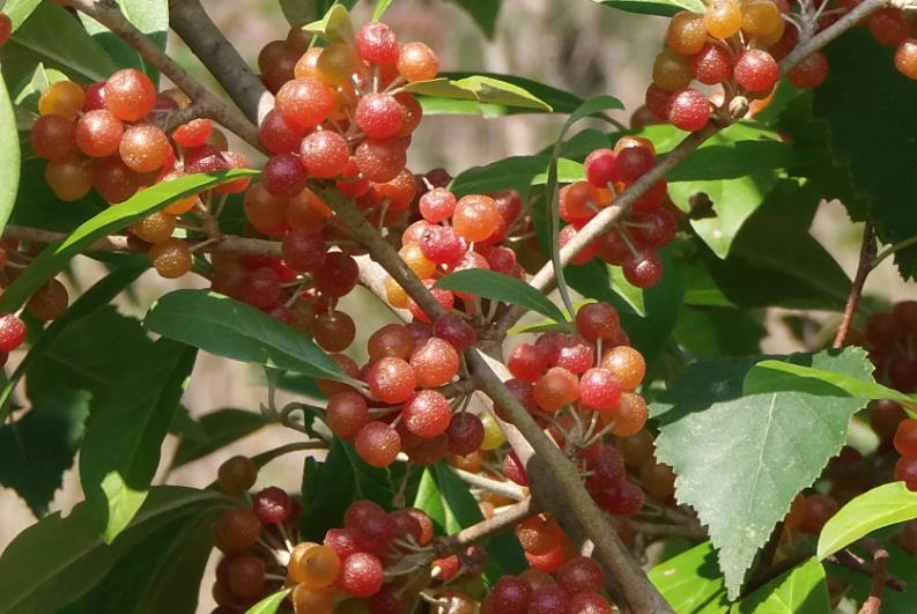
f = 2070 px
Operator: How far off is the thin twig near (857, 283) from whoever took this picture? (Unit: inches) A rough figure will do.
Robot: It's roughly 13 inches from the lens.
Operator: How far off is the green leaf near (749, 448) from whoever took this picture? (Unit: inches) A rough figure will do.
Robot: It's roughly 11 inches from the lens.
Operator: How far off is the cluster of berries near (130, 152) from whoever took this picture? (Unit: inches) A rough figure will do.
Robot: It's roughly 11 inches from the lens.
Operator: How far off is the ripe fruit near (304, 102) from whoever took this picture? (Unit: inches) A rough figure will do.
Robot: It's roughly 11 inches from the lens.
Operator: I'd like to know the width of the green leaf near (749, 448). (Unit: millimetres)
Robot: Looks like 29 millimetres.
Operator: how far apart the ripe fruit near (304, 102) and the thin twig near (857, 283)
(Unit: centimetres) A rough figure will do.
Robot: Straight line: 10 centimetres.
